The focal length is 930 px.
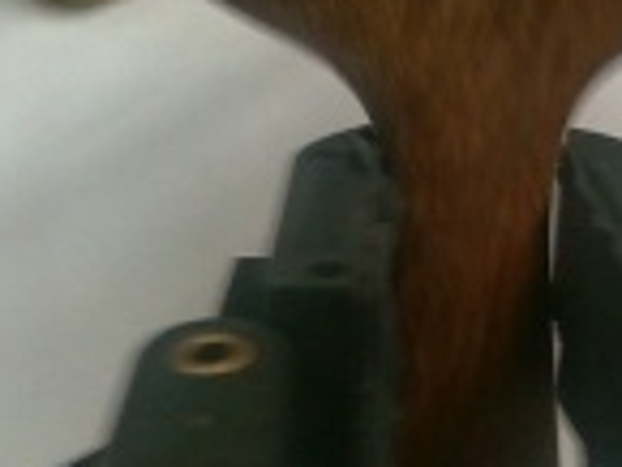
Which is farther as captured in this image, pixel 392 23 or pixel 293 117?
pixel 293 117

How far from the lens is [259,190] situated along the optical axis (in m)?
0.253

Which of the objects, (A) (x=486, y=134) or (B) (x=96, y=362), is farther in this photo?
(B) (x=96, y=362)

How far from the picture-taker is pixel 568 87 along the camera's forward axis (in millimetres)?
92

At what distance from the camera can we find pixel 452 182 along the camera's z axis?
0.093 m

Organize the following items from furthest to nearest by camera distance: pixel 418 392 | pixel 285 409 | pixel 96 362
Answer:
pixel 96 362
pixel 418 392
pixel 285 409

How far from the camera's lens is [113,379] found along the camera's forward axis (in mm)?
211

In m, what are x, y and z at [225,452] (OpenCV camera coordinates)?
(-0.005, 0.014, 0.062)

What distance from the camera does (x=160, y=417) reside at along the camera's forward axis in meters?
0.066

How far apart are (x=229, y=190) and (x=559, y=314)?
167 mm

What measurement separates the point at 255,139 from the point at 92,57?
2.51 inches

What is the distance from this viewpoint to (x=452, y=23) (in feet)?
0.298

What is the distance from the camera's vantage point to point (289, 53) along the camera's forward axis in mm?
296

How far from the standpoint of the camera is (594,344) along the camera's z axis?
0.276 ft

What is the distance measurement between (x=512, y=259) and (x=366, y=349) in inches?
0.96

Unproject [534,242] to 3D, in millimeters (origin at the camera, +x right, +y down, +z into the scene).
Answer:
(23, 1, 94)

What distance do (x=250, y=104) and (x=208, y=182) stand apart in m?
0.035

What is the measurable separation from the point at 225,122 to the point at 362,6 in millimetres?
183

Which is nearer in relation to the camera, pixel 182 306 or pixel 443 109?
pixel 443 109

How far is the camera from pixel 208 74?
287 millimetres

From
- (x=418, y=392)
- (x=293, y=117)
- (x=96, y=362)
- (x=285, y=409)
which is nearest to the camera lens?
(x=285, y=409)

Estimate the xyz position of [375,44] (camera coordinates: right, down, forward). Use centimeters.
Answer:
(0.7, -1.9, 9.2)

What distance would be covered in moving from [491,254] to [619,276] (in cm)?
1.7
